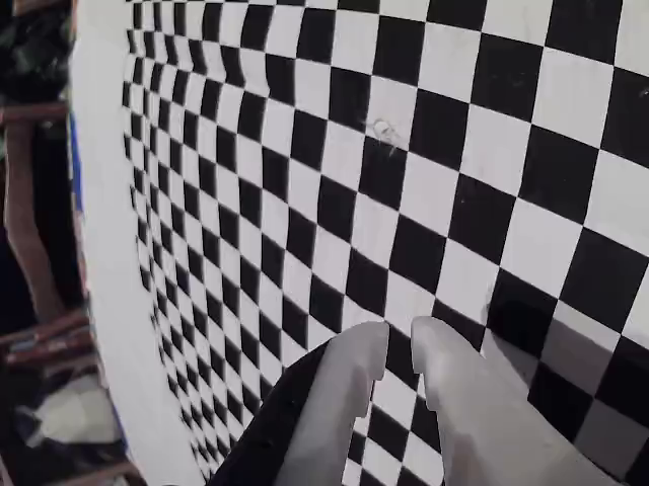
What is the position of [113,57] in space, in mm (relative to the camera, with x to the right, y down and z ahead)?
(-198, -143, 374)

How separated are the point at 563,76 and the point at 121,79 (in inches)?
13.57

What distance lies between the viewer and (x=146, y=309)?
42.0cm

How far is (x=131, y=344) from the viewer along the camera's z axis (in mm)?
496

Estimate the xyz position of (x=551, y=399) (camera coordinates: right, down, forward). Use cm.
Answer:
(5.2, 4.5, 14.2)

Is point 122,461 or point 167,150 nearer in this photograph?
point 167,150

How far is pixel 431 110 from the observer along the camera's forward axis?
0.509 feet

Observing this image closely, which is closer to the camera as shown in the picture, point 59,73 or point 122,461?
point 59,73

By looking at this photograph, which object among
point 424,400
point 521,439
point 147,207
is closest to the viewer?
point 521,439

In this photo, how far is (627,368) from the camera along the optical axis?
0.122 meters

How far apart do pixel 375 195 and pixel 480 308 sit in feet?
0.168

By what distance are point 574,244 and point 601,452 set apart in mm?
60

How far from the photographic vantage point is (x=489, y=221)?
0.148 meters

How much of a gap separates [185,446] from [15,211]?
1.687 ft

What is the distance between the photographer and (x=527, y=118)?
0.131 meters

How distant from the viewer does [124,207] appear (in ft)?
1.355

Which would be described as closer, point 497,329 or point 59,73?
point 497,329

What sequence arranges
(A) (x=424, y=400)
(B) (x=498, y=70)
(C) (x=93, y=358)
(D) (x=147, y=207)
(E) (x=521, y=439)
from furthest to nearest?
(C) (x=93, y=358)
(D) (x=147, y=207)
(A) (x=424, y=400)
(B) (x=498, y=70)
(E) (x=521, y=439)

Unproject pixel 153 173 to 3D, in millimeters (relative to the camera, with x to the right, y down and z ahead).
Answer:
(-137, -42, 336)

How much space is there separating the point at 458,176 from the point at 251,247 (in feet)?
0.427

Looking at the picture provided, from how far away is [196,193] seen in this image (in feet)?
0.945

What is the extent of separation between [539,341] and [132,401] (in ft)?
1.831

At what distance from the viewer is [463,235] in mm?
156
